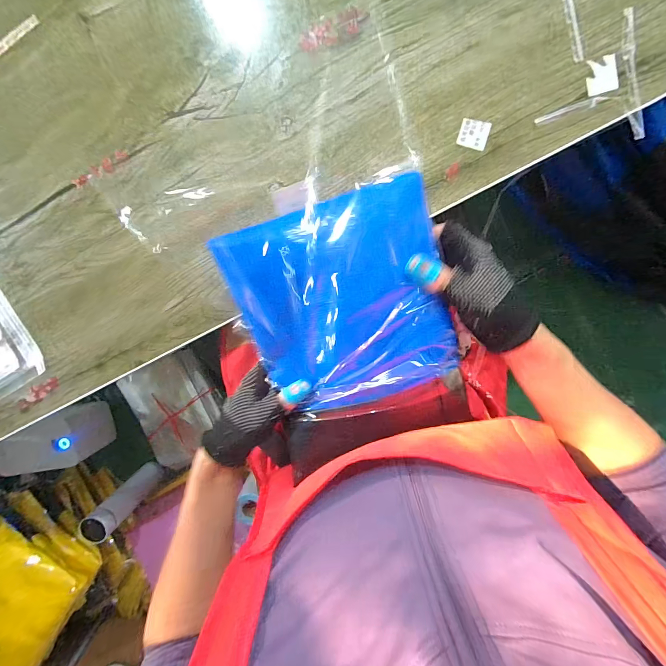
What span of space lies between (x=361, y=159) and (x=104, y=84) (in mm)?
298

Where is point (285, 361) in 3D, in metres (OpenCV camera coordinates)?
(-0.047, 0.028, 0.334)

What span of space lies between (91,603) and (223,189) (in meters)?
1.009

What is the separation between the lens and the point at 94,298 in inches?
16.04

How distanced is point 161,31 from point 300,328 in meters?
0.356

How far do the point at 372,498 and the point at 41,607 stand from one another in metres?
0.826

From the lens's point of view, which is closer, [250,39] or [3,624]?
[250,39]

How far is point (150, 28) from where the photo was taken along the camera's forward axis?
14.23 inches

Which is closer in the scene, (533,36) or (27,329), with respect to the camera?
(533,36)

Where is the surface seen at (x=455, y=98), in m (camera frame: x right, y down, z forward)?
(0.128, -0.245, 0.354)

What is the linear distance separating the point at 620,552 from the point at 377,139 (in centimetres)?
38.9

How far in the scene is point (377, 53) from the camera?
0.352 metres

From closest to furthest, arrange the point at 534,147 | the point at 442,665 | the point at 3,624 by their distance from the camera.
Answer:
1. the point at 442,665
2. the point at 534,147
3. the point at 3,624

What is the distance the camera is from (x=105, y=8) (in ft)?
1.182

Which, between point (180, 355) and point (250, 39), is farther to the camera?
point (180, 355)

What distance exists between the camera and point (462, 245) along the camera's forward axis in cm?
30.6

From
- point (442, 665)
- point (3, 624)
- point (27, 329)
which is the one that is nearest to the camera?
point (442, 665)

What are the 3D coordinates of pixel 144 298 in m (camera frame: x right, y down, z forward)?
(-0.225, -0.041, 0.404)

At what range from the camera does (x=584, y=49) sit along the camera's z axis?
0.341m

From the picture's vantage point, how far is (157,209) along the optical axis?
388mm

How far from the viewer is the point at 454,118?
357mm

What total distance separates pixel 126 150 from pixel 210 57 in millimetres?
137

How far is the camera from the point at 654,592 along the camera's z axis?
161 mm
